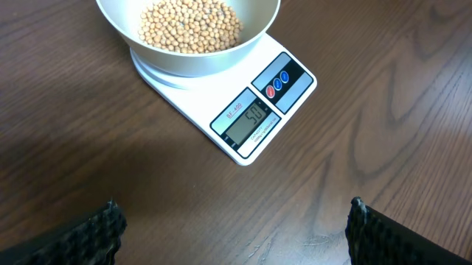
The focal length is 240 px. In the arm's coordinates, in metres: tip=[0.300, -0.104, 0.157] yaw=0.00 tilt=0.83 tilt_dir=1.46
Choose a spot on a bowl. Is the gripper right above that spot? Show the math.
Bowl: pixel (256, 11)
Where the gripper would land: (217, 222)
Gap right in the image ≈ 0.030 m
Gap up in the image ≈ 0.212 m
Image right, in the arm's axes = (cos(yaw), sin(yaw)) = (cos(0.00), sin(0.00)) = (1.000, 0.000)
Image up, in the arm's axes = (-sin(yaw), cos(yaw)) = (0.000, 1.000)
Move = gap right × image right + gap up × image up = 0.030 × (1.000, 0.000) + 0.212 × (0.000, 1.000) = (0.030, 0.212) m
New position = tip + move = (0.300, -0.104) + (0.030, 0.212) = (0.330, 0.108) m
Distance to move = √(0.030² + 0.212²) = 0.214 m
Lined up (within 0.02 m)? 0.214 ≥ 0.02, so no
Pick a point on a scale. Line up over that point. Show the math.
Scale: pixel (240, 102)
Where the gripper would land: (217, 222)
Gap right in the image ≈ 0.019 m
Gap up in the image ≈ 0.128 m
Image right, in the arm's axes = (cos(yaw), sin(yaw)) = (cos(0.00), sin(0.00)) = (1.000, 0.000)
Image up, in the arm's axes = (-sin(yaw), cos(yaw)) = (0.000, 1.000)
Move = gap right × image right + gap up × image up = 0.019 × (1.000, 0.000) + 0.128 × (0.000, 1.000) = (0.019, 0.128) m
New position = tip + move = (0.300, -0.104) + (0.019, 0.128) = (0.319, 0.024) m
Distance to move = √(0.019² + 0.128²) = 0.129 m
Lined up to begin with (within 0.02 m)? 0.129 ≥ 0.02, so no
